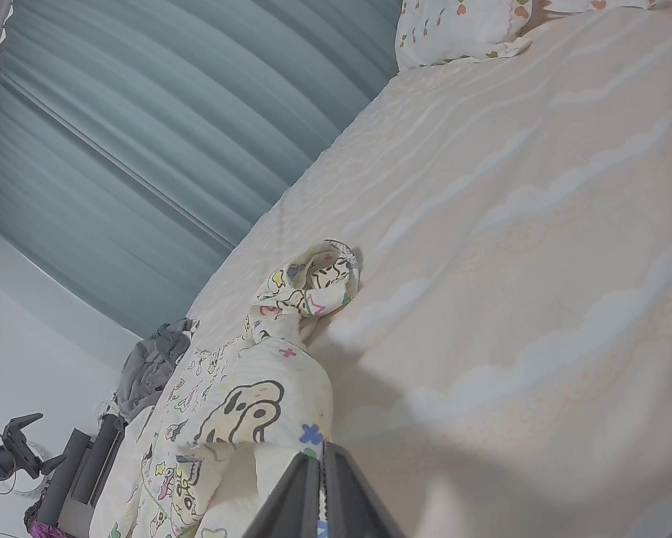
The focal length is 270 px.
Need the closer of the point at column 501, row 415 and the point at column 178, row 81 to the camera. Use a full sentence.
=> Comparing the point at column 501, row 415 with the point at column 178, row 81, the nearer to the camera is the point at column 501, row 415.
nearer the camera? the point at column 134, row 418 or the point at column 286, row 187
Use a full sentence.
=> Of the point at column 134, row 418 and the point at column 286, row 187, the shallower in depth is the point at column 134, row 418.
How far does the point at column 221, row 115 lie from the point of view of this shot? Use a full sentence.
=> Relative to the camera, the point at column 221, row 115 sits at a depth of 1.26 m.
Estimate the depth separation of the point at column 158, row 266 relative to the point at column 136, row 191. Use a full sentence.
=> Behind the point at column 136, row 191, at a greater camera distance, sits the point at column 158, row 266, by 0.34 m.
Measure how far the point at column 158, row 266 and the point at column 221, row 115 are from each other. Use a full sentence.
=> Measured point to point, the point at column 158, row 266 and the point at column 221, row 115 are 1.21 m apart.
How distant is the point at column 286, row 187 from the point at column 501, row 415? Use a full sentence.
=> Going straight from the point at column 501, row 415 to the point at column 286, row 187 covers 1.54 m.
